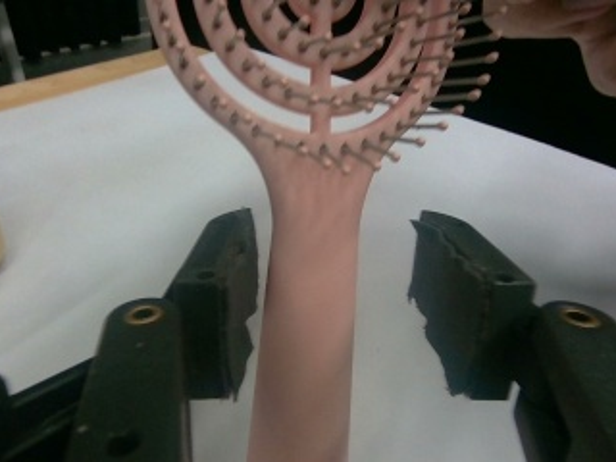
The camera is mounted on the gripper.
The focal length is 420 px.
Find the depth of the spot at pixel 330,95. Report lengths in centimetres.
The depth is 9.0 cm.

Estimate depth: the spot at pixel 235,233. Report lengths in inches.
The depth is 3.8 in.

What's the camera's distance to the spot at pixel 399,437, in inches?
That's 7.2 in.

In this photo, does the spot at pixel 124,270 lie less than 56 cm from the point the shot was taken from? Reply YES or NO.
YES

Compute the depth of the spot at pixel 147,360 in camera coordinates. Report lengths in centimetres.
The camera is 5.9 cm from the spot at pixel 147,360.

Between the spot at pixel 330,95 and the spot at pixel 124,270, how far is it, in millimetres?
Around 187 mm, point to point.

